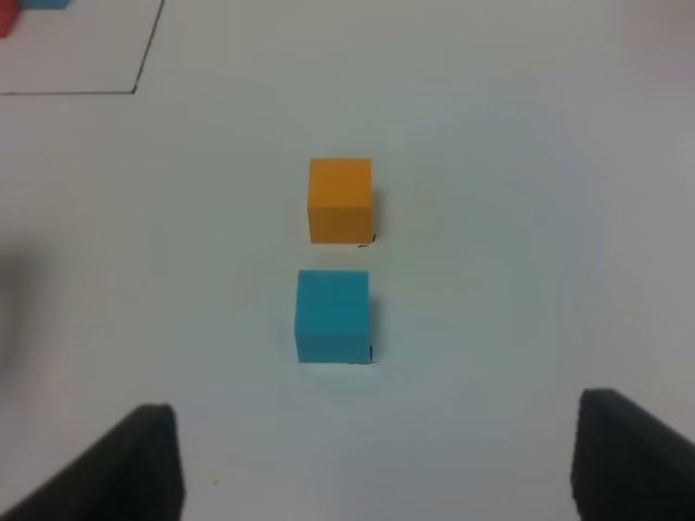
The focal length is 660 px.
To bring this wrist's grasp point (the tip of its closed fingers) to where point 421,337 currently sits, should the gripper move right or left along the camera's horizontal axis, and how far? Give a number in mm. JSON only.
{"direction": "right", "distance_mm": 42}

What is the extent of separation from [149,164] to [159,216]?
51 mm

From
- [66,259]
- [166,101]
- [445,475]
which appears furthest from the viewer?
[166,101]

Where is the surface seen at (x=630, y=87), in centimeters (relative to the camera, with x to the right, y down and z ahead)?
(22.3, -13.9, 53.2)

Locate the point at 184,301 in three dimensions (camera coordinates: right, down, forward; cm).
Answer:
(-10.5, 2.5, 42.0)

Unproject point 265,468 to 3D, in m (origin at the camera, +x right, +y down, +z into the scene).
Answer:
(-0.046, 0.112, 0.361)

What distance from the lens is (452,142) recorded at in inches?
19.63

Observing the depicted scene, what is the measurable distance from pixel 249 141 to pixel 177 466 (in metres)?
0.403

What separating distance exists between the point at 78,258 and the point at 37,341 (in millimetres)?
62

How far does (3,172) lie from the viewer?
482 millimetres

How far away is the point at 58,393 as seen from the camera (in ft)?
1.267

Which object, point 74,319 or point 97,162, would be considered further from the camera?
point 97,162

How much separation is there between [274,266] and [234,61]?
211mm

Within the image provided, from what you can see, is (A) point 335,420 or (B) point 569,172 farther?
(B) point 569,172

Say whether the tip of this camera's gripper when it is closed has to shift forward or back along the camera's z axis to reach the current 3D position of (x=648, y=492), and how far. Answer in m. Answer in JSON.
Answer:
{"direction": "back", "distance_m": 0.027}

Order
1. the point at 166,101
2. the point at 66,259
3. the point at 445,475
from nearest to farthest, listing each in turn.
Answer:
the point at 445,475 → the point at 66,259 → the point at 166,101

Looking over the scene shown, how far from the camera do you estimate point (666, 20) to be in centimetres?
58.0

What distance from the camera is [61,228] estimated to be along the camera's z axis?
45.3cm

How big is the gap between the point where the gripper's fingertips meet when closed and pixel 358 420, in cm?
26.2

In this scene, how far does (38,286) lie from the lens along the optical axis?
42.7 cm

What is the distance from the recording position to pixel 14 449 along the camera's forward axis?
0.367 metres

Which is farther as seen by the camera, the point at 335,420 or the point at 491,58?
the point at 491,58

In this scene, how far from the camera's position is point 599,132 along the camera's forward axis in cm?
50.3

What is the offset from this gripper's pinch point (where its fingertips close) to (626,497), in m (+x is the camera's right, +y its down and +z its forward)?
(0.039, 0.006, -0.020)

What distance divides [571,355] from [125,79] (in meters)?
0.399

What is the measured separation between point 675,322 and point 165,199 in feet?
1.130

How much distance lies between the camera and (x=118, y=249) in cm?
44.3
